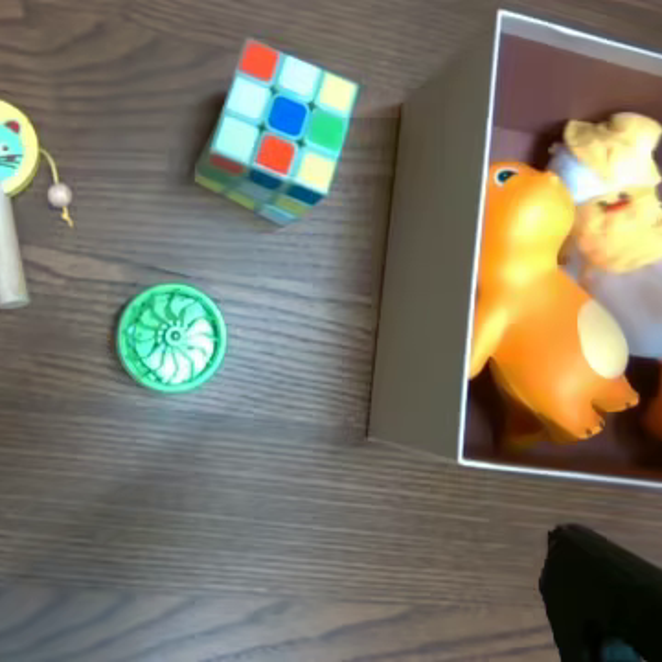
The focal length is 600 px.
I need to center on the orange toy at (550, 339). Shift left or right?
right
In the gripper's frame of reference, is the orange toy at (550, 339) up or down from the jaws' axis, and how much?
0.053 m down
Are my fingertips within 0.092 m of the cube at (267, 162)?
no
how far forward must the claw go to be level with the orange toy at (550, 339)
about 0.179 m
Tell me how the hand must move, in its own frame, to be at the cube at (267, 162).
0.005 m right / 0.024 m up / 0.197 m forward
